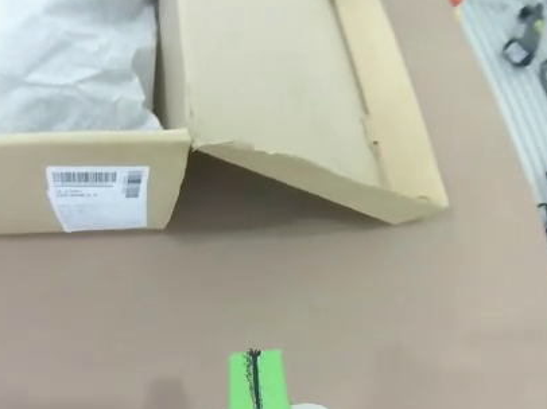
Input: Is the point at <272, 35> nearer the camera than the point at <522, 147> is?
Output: Yes
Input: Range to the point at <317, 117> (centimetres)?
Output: 33.6 centimeters
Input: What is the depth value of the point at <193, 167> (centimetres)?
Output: 34.0 centimeters
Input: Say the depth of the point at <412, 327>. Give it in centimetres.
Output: 34.8 centimeters
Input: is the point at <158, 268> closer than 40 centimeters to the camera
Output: Yes
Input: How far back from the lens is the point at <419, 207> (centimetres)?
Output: 34.6 centimeters
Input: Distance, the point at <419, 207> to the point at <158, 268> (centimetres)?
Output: 19.0 centimeters
